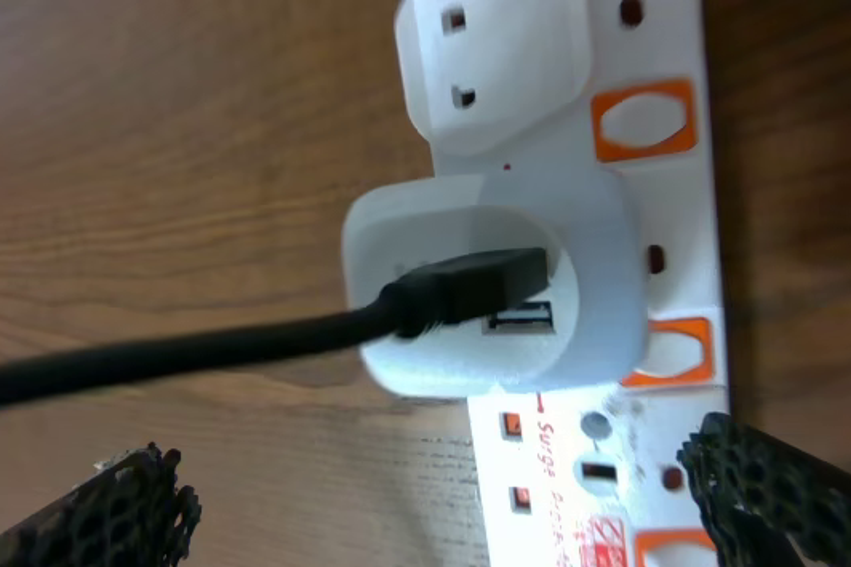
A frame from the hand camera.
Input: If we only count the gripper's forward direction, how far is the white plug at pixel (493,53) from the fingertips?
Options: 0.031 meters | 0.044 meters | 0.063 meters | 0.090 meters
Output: 0.063 meters
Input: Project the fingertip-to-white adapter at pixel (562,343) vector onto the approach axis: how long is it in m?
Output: 0.014 meters.
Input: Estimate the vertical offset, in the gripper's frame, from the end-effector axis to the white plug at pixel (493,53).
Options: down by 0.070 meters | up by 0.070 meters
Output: up by 0.070 meters
